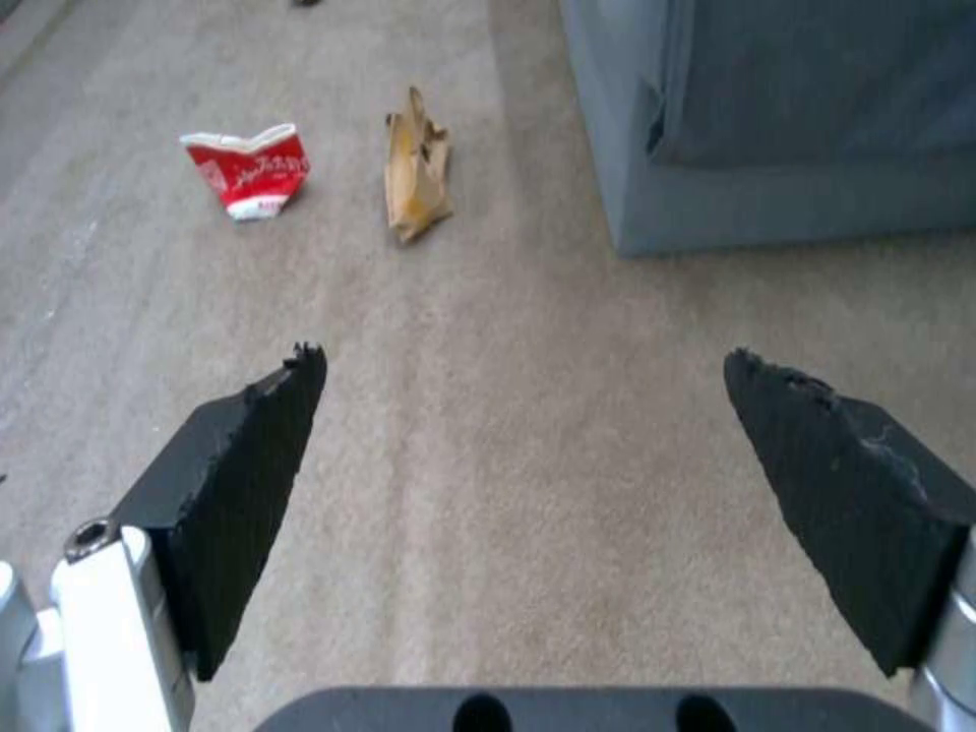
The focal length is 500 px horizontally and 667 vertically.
Measured point to point, the red-and-white carton and the tan paper scrap are 0.24 m apart.
Taking its longest dimension, the red-and-white carton measures about 0.15 m.
